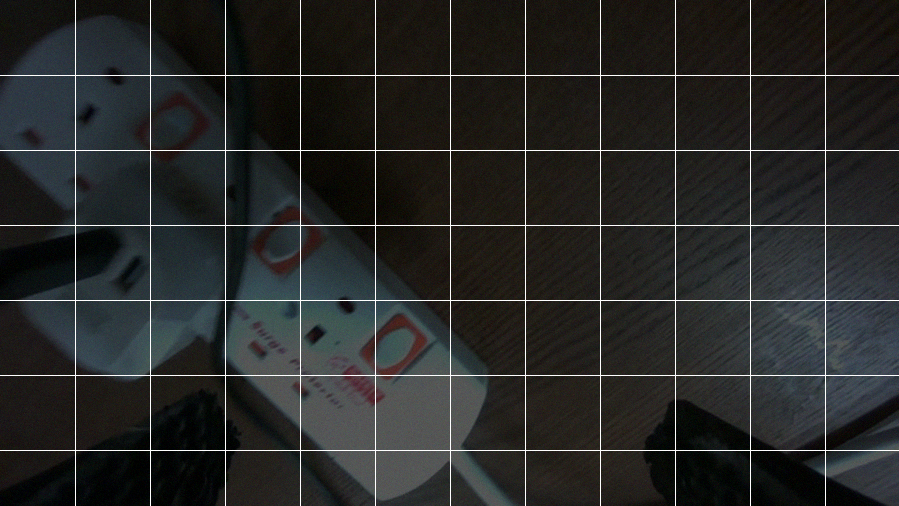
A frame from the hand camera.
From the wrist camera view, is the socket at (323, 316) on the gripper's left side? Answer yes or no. Yes
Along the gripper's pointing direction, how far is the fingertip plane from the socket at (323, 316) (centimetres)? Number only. 6.9
